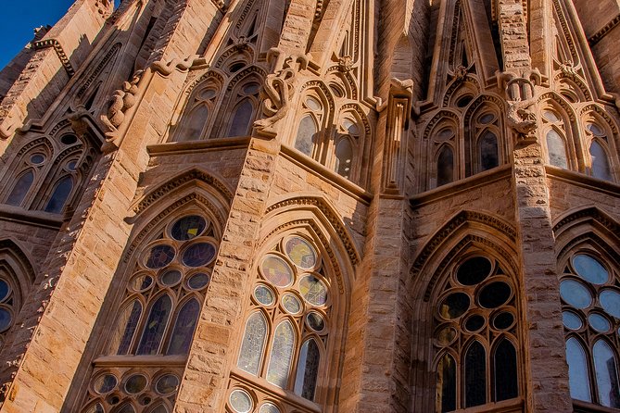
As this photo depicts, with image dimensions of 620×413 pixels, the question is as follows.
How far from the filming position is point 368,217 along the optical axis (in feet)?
43.0

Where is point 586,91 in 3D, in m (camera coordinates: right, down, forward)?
(4.75, -1.99, 15.02)

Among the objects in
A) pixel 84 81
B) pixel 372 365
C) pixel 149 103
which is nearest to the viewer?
pixel 372 365

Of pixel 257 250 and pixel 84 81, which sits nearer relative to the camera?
pixel 257 250

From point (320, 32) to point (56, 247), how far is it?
21.1 ft

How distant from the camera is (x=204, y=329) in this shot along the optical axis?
33.3 feet

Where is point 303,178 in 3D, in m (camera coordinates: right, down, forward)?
(-0.10, -0.42, 13.03)

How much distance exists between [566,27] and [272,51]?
5.99 m

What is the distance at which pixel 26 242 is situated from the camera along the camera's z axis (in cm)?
1400

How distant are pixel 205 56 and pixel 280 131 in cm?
336

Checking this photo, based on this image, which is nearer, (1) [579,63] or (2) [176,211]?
(2) [176,211]

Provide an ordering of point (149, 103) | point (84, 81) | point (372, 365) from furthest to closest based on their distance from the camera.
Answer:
point (84, 81), point (149, 103), point (372, 365)

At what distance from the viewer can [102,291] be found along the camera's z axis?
37.8ft

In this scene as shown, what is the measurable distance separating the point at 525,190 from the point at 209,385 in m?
4.96

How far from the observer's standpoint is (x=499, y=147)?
1396cm

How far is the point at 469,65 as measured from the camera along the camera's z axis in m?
15.9

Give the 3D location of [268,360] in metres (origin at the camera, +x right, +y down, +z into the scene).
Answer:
(-0.53, 1.95, 11.02)

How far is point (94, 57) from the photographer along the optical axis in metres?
18.3

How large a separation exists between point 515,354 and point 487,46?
6.93m

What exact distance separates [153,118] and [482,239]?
215 inches

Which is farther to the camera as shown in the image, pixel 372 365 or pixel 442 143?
pixel 442 143

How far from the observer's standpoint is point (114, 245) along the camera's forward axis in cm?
1201

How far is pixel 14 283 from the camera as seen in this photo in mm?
13547
